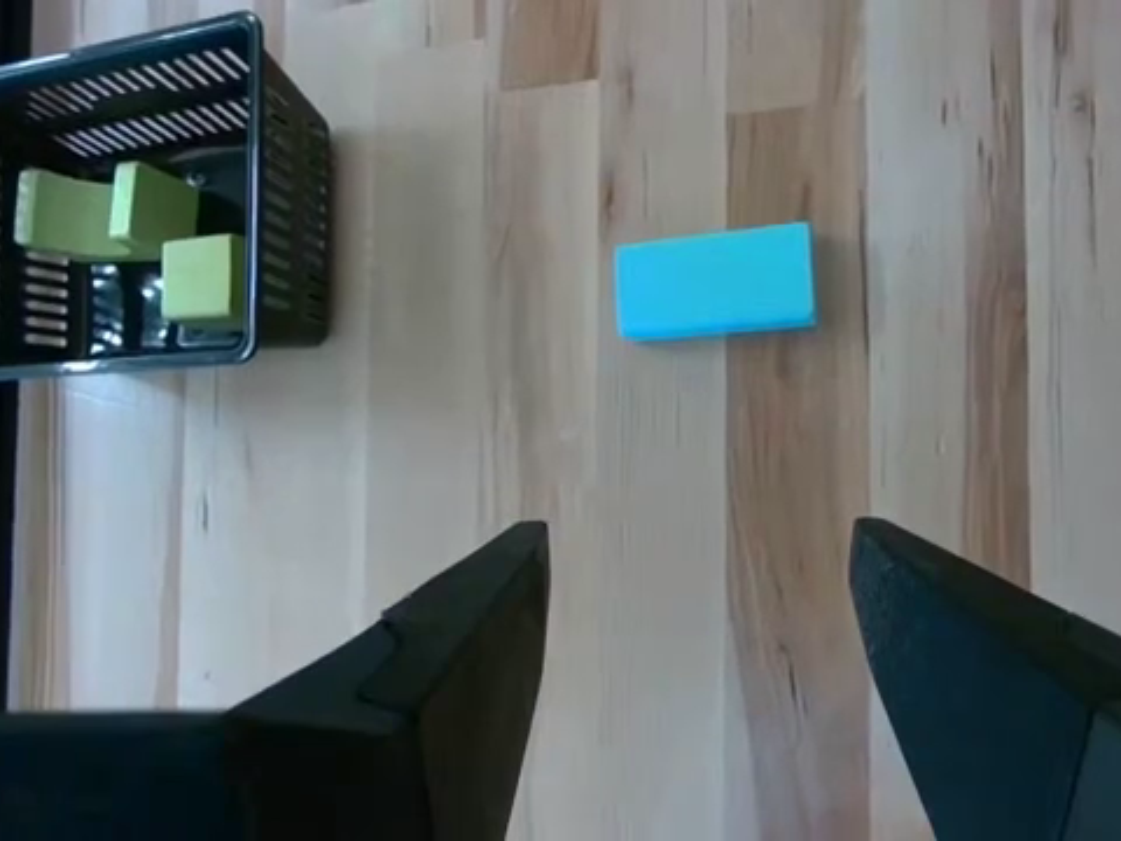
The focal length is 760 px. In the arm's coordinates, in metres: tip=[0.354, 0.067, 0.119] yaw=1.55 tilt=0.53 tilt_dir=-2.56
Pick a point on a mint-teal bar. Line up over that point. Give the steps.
Mint-teal bar: at (711, 281)
Going straight down, the gripper lands at: (808, 522)
Gap right in the image ≈ -0.026 m
Gap up in the image ≈ 0.073 m
Image right, in the arm's axes = (cos(yaw), sin(yaw)) = (cos(1.55), sin(1.55)) = (0.021, 1.000)
Image up, in the arm's axes = (-sin(yaw), cos(yaw)) = (-1.000, 0.021)
Move = gap right × image right + gap up × image up = -0.026 × (0.021, 1.000) + 0.073 × (-1.000, 0.021) = (-0.074, -0.024) m
Target = tip + move = (0.354, 0.067) + (-0.074, -0.024) = (0.280, 0.043) m
Length of the move = √((-0.074)² + (-0.024)²) = 0.078 m
Lined up to begin with (within 0.02 m)? 0.078 ≥ 0.02, so no
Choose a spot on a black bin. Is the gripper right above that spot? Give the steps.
Black bin: at (110, 213)
Going straight down, the gripper lands at: (808, 522)
Gap right in the image ≈ -0.269 m
Gap up in the image ≈ 0.120 m
Image right, in the arm's axes = (cos(yaw), sin(yaw)) = (cos(1.55), sin(1.55)) = (0.021, 1.000)
Image up, in the arm's axes = (-sin(yaw), cos(yaw)) = (-1.000, 0.021)
Move = gap right × image right + gap up × image up = -0.269 × (0.021, 1.000) + 0.120 × (-1.000, 0.021) = (-0.126, -0.266) m
Target = tip + move = (0.354, 0.067) + (-0.126, -0.266) = (0.228, -0.199) m
Length of the move = √((-0.126)² + (-0.266)²) = 0.294 m
Lined up (within 0.02 m)? 0.294 ≥ 0.02, so no
